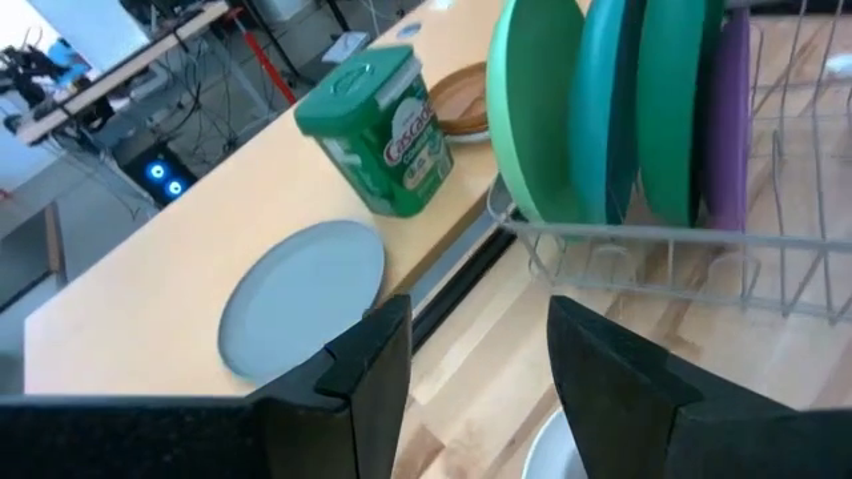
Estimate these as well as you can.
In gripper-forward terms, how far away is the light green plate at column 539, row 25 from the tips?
30.1 cm
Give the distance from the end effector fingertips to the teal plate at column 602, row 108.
25.2 cm
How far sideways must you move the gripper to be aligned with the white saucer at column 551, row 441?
8.9 cm to the right
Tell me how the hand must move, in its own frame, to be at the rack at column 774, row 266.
30.9 cm to the right / 10.0 cm down / 26.9 cm forward
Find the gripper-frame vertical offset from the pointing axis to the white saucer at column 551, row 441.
21.6 cm down
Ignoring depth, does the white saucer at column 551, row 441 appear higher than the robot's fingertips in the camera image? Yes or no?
no
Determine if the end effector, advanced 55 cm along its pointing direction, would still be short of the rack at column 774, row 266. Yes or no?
no
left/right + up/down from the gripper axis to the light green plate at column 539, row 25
8.1 cm to the right / 10.4 cm up
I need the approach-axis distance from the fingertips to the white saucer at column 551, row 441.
17.8 cm
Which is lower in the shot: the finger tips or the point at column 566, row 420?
the point at column 566, row 420
